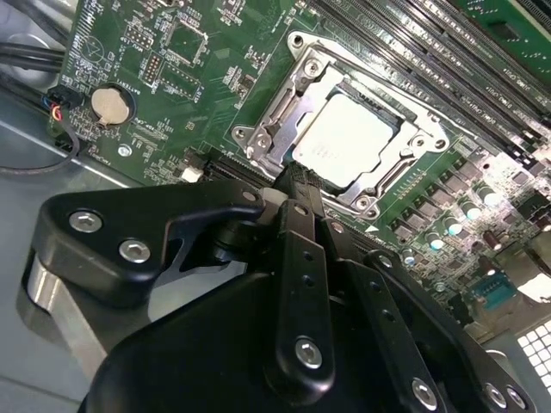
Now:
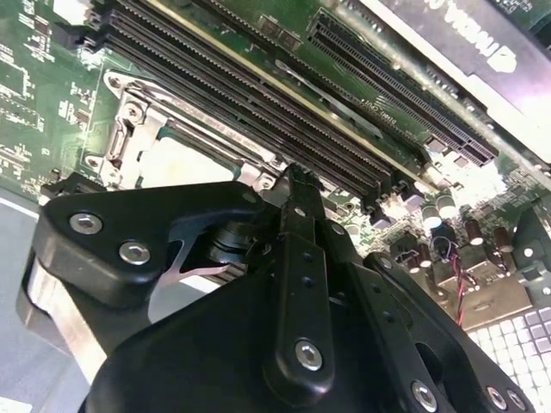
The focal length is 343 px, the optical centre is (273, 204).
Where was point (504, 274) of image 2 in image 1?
out of view
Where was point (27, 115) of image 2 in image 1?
[187, 85]
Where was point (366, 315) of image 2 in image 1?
on the gripper
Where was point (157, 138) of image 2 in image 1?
[327, 98]
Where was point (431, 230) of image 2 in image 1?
out of view
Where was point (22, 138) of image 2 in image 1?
[171, 112]
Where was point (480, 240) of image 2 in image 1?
out of view
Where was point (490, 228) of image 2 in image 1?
out of view
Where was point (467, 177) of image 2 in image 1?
out of view
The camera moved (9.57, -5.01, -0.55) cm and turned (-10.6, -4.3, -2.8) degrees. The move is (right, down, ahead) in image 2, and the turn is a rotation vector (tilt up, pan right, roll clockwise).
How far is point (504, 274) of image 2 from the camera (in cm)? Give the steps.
Same point in image 1: out of view, so can't triangulate
Depth ≈ 17.5 cm
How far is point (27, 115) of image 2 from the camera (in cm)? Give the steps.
Same point in image 1: (187, 85)
Lens distortion: small
With the camera's turn undone = (187, 85) rotated by (10.6, 4.3, 2.8) degrees = (216, 7)
Disparity in x = 216 - 27 = 189 px
Pixels from centre = 216 - 273 = -57 px
Depth = (focal length · move right - pixels from centre · move ahead) / disparity = (343 · 9.57 - (-57) · (-0.55)) / 189 = (3282.51 - 31.35) / 189 = 3251.16 / 189 = 17.2 cm
